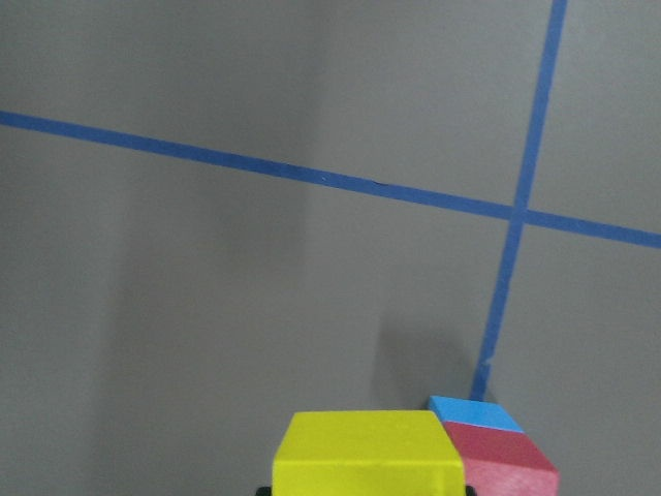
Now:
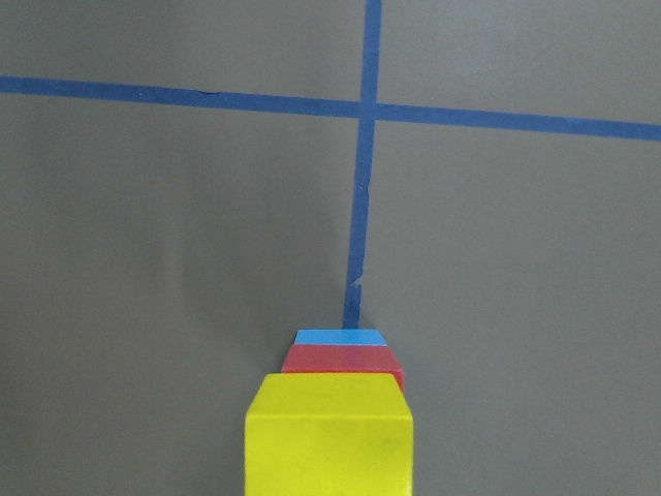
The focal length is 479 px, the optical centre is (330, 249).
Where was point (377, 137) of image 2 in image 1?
[523, 239]
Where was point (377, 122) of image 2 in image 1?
[525, 225]
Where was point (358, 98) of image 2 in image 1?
[512, 203]
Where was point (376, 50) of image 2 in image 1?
[533, 163]
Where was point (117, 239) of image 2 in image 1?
[288, 297]
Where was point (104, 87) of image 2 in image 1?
[294, 168]
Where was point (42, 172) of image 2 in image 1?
[234, 233]
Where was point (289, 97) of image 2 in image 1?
[451, 196]
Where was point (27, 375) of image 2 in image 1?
[199, 400]
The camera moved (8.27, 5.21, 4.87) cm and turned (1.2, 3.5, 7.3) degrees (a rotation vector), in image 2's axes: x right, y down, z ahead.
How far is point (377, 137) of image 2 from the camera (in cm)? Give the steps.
Match in image 1: (523, 239)
Lens distortion: small
Corrected for the turn = (523, 239) rotated by (-1.2, -3.5, -7.3) degrees = (488, 227)
Parallax in x = 488 − 377 = 111 px
Pixels from centre = 488 − 330 = 158 px
Depth = (focal length × move right − pixels from centre × move ahead) ÷ parallax = (479 × 8.27 − 158 × 4.87) ÷ 111 = (3961.33 − 769.46) ÷ 111 = 3191.87 ÷ 111 = 28.8 cm
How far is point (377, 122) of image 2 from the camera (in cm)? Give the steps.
Match in image 1: (525, 225)
Lens distortion: small
Corrected for the turn = (525, 225) rotated by (-1.2, -3.5, -7.3) degrees = (488, 213)
Parallax in x = 488 − 377 = 111 px
Pixels from centre = 488 − 330 = 158 px
Depth = (focal length × move right − pixels from centre × move ahead) ÷ parallax = (479 × 8.27 − 158 × 4.87) ÷ 111 = (3961.33 − 769.46) ÷ 111 = 3191.87 ÷ 111 = 28.8 cm
